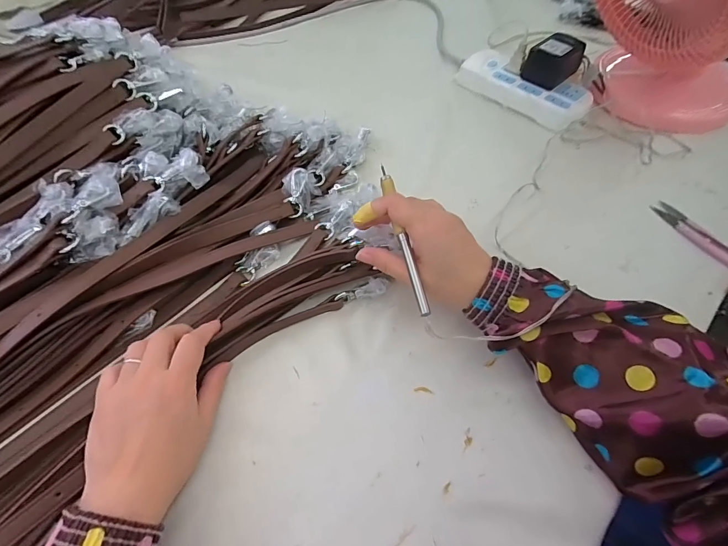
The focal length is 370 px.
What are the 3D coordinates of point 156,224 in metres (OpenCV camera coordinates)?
(-0.205, -0.048, 0.368)

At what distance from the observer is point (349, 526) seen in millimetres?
266

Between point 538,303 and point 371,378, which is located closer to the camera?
point 538,303

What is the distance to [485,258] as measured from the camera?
31.0cm

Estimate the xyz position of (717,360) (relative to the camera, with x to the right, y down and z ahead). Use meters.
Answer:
(0.254, 0.063, 0.268)

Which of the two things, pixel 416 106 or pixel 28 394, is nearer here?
pixel 28 394

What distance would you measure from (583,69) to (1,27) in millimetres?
927

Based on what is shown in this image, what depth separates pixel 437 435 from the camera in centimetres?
30.1

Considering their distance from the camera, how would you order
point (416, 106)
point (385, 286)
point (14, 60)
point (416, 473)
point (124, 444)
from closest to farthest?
point (124, 444) < point (416, 473) < point (385, 286) < point (14, 60) < point (416, 106)

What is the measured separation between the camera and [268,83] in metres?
0.61

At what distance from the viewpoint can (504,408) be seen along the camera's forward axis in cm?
30.6

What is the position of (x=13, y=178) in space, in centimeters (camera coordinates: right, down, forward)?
(-36.8, -9.9, 39.0)

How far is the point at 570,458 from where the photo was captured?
0.28m

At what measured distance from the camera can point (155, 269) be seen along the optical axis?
14.06 inches

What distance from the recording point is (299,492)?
0.914 feet

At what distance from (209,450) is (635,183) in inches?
21.29

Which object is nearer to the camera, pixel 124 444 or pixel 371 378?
pixel 124 444

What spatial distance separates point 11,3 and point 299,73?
49.0 centimetres

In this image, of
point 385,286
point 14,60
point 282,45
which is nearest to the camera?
point 385,286

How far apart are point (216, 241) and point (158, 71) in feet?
0.77

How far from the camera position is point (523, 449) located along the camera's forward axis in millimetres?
286

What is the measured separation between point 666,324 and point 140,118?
55.0 centimetres

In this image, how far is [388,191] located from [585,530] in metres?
0.29
